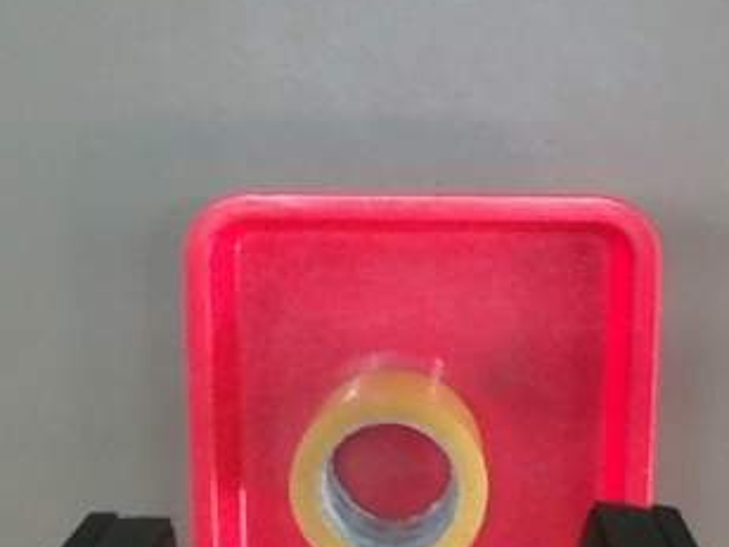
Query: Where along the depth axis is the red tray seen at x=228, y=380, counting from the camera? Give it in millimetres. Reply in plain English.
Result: The red tray seen at x=228, y=380 has a depth from the camera of 548 mm.
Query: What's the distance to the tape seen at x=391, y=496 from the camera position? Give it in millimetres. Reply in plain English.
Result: Looking through the camera, the tape seen at x=391, y=496 is about 563 mm away.
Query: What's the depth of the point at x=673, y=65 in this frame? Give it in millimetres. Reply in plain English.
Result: In camera coordinates, the point at x=673, y=65 has a depth of 506 mm.
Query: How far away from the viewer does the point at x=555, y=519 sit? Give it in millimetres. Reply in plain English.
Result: The scene depth at the point at x=555, y=519 is 555 mm.
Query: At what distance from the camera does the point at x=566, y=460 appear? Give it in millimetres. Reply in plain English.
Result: The distance from the camera to the point at x=566, y=460 is 548 mm.
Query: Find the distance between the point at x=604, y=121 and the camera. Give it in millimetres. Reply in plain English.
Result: The depth of the point at x=604, y=121 is 515 mm.
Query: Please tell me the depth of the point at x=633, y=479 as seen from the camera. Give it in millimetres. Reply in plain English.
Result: The camera sees the point at x=633, y=479 at a depth of 521 mm.
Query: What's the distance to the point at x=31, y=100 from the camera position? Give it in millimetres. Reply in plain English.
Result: Seen from the camera, the point at x=31, y=100 lies at a depth of 545 mm.
